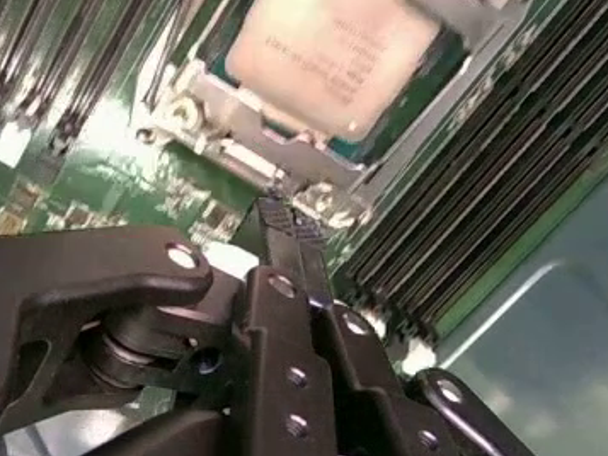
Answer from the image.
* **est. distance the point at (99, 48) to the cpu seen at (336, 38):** 6.0 centimetres
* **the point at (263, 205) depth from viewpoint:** 16.0 centimetres
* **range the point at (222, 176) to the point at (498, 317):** 9.7 centimetres
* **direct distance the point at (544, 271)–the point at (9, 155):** 15.7 centimetres
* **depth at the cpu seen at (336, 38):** 17.5 centimetres
